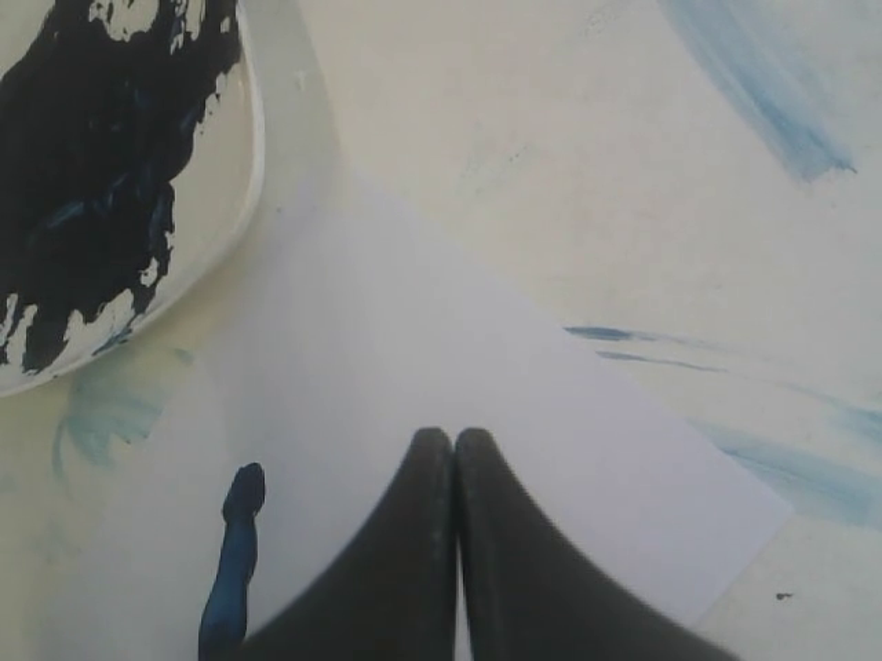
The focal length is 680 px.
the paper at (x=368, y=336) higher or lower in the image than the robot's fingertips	higher
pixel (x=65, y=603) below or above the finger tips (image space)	below
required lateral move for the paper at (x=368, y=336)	left
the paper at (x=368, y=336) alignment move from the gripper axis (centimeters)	2.6 left and 2.4 down
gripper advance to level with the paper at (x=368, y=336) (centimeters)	12.4
